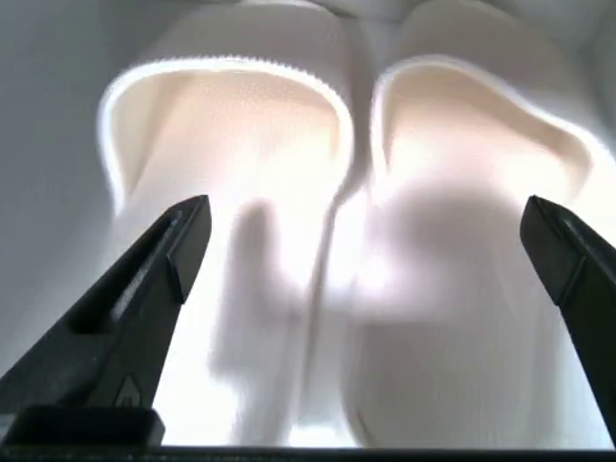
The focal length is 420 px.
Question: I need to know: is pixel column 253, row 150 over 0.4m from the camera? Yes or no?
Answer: No.

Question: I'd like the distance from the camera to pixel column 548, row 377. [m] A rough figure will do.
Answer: 0.14m.

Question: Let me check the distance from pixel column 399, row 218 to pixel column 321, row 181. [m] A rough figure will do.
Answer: 0.03m.

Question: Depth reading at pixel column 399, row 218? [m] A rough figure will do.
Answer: 0.15m.

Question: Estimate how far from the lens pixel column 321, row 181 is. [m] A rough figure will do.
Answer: 0.17m.

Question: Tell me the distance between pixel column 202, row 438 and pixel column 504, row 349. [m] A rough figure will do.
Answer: 0.10m.

